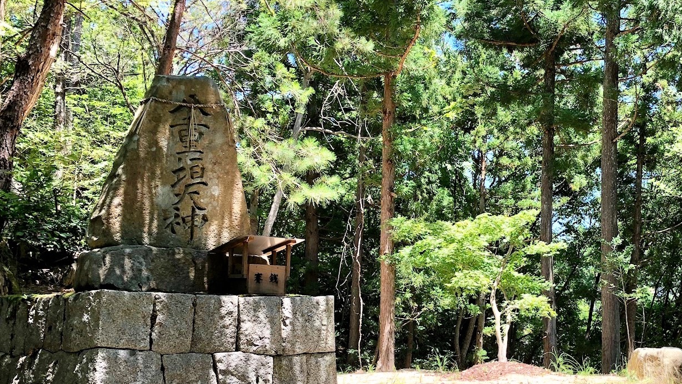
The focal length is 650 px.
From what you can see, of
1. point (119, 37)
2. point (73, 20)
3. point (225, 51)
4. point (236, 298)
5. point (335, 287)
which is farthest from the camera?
point (335, 287)

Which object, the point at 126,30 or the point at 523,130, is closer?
the point at 126,30

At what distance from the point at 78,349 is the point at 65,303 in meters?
0.42

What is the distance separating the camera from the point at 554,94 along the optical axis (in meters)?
13.9

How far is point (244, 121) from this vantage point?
1135cm

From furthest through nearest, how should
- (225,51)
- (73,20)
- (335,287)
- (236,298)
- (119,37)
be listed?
(335,287) > (73,20) > (119,37) > (225,51) > (236,298)

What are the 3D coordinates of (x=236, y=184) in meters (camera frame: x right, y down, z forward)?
(-0.85, -0.06, 5.34)

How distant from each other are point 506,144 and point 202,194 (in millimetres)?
15056

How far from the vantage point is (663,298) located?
70.6ft

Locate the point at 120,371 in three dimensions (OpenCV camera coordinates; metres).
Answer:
(-1.42, 1.16, 4.25)

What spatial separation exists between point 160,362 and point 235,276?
2.76 feet

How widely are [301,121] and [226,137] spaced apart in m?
10.5

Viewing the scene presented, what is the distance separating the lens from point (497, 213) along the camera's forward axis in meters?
19.1

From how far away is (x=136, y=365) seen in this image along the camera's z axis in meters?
4.31

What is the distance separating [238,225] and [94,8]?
852cm

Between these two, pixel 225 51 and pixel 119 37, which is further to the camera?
pixel 119 37

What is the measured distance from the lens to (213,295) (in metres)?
4.70

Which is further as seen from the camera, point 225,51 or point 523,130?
point 523,130

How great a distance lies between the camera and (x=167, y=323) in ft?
14.7

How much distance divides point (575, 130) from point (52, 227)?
12.0 m

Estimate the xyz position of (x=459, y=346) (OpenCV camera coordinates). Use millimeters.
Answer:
(3818, 4967, 20529)

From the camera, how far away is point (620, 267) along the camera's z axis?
11.4 meters

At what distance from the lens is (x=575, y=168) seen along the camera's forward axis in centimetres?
1795
